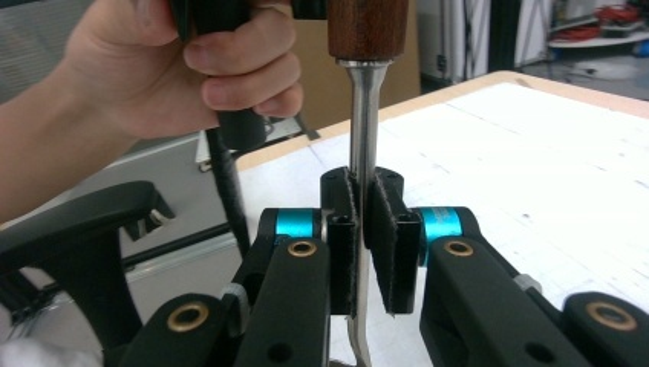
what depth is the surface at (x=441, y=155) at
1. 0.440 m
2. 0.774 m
1

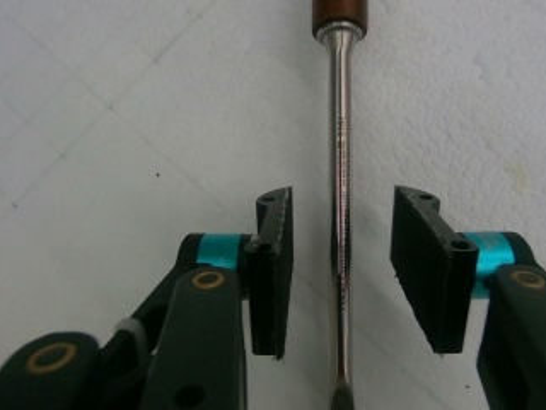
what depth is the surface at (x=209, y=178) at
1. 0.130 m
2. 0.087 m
1

